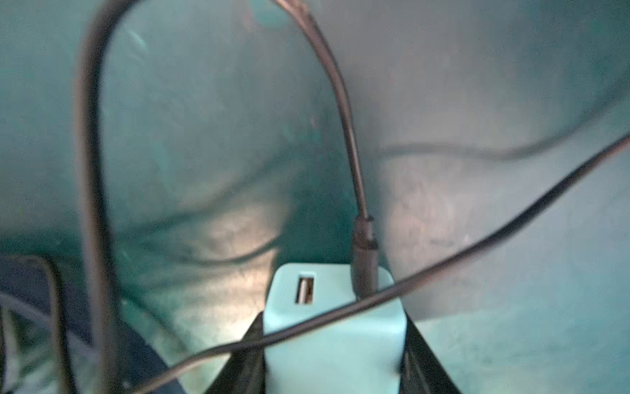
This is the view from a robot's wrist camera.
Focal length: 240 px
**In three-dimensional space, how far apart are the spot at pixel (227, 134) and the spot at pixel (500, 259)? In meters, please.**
The segment joining the spot at pixel (227, 134) and the spot at pixel (500, 259) has a length of 0.104 meters.

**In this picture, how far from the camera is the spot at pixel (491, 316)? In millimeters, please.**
The range from the camera to the spot at pixel (491, 316) is 96 millimeters.

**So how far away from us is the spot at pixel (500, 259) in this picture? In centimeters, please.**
The spot at pixel (500, 259) sits 8.8 centimeters from the camera.

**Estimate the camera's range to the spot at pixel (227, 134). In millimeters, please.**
From the lens, the spot at pixel (227, 134) is about 75 millimeters away.

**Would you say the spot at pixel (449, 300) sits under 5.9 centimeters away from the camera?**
No

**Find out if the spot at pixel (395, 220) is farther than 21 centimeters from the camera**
No

